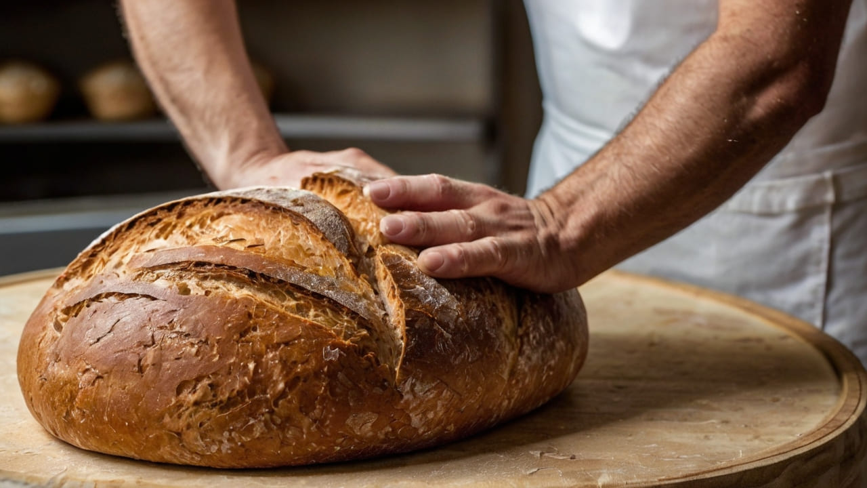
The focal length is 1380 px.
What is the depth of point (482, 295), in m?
0.985
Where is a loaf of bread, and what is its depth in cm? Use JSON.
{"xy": [282, 336], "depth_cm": 90.4}
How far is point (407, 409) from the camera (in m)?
0.921
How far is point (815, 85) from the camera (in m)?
1.034
